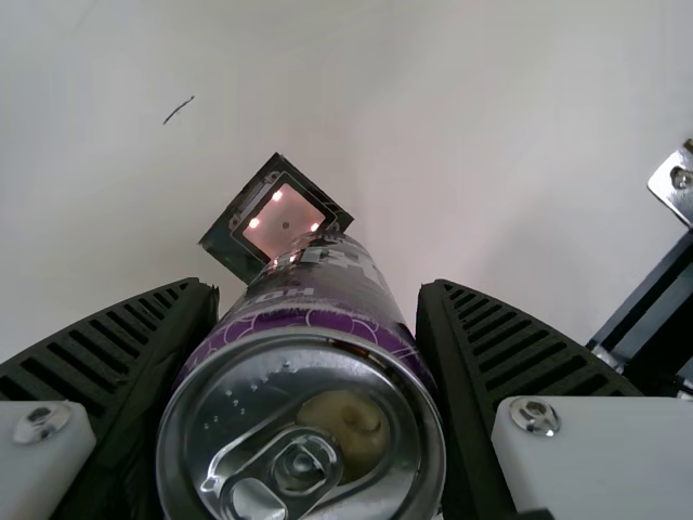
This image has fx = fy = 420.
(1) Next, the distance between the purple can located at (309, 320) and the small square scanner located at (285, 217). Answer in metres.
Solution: 0.166 m
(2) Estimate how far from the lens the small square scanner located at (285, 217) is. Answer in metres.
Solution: Around 0.245 m.
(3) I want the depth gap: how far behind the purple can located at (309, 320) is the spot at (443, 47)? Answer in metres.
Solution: About 0.153 m.
